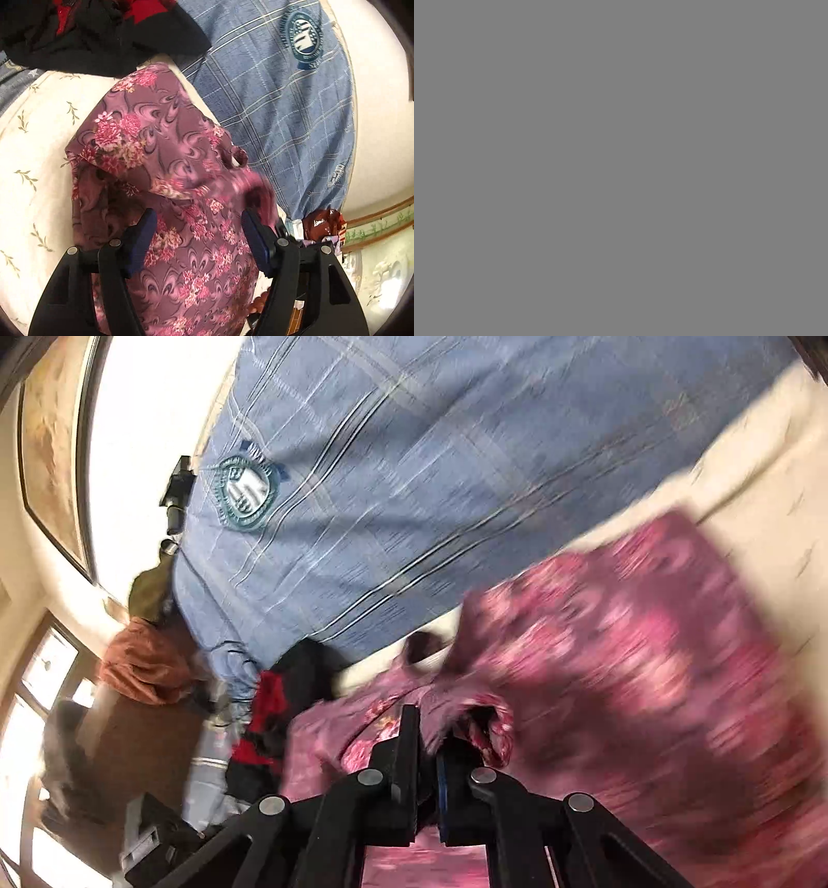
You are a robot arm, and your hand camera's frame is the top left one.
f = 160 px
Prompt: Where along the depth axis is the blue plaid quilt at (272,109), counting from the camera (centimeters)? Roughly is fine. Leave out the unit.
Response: 31

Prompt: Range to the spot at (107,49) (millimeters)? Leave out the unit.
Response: 141

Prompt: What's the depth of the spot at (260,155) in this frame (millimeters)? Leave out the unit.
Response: 402

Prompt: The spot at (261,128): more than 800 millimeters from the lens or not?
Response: No.

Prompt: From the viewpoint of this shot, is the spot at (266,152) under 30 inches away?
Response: Yes.

